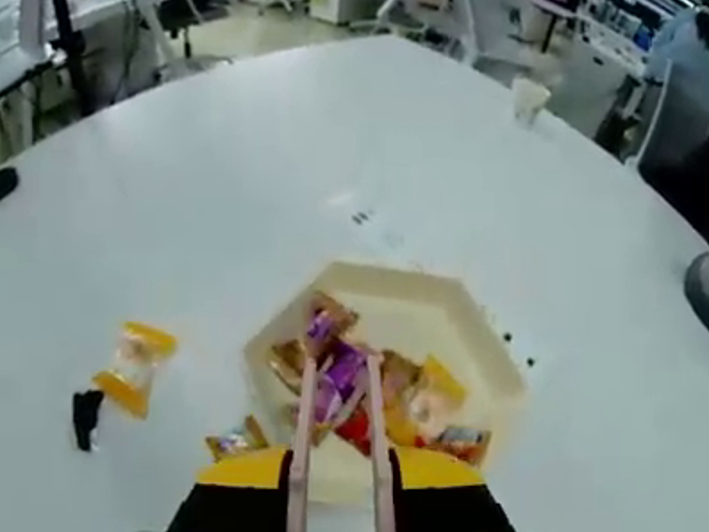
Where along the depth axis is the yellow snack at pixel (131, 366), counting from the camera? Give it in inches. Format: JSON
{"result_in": 10.0}

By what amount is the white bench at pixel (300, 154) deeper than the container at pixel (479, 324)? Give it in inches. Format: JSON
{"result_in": 6.4}

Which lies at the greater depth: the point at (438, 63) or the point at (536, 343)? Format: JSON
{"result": "point at (438, 63)"}

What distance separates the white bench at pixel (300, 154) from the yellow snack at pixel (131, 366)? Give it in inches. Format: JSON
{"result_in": 13.0}

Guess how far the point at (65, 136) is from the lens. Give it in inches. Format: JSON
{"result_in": 18.4}

